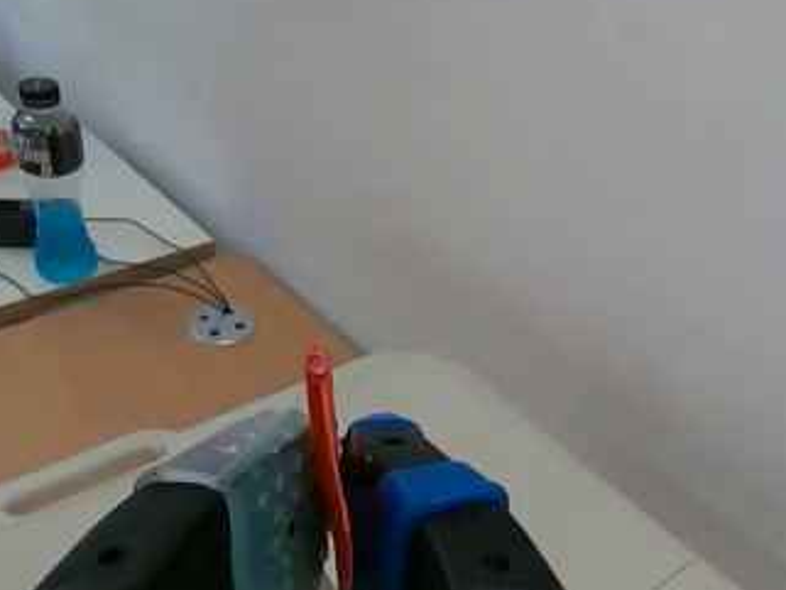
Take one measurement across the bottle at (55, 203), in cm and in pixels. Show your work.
Actual span ≈ 22.7 cm
Opposite edges: (40, 80), (65, 282)
Span in pixels = sqrt((65 - 40)^2 + (282 - 80)^2) = 204 px
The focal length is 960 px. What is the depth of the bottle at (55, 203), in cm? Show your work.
Distance = focal length * actual span / span in pixels = 960 * 22.7 / 204 = 106.8 cm
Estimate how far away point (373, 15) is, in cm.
83.9
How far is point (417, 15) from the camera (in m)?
0.80
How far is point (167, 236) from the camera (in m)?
1.18
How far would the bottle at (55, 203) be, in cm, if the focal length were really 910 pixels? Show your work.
Distance = focal length * actual span / span in pixels = 910 * 22.7 / 204 = 101.3 cm
